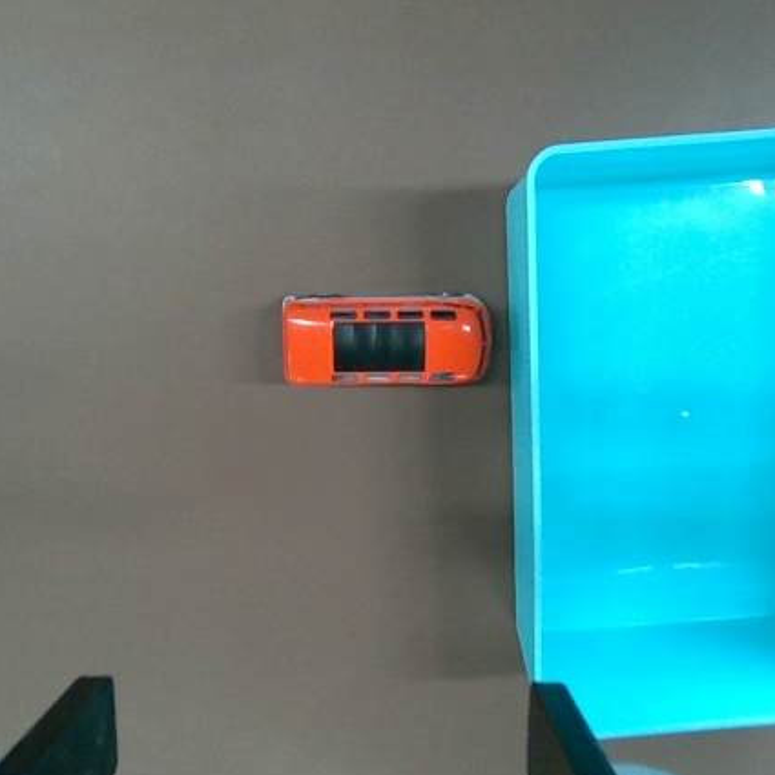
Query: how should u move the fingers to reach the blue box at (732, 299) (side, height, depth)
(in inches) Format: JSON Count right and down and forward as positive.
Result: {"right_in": 9.3, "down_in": -4.5, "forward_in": 11.2}
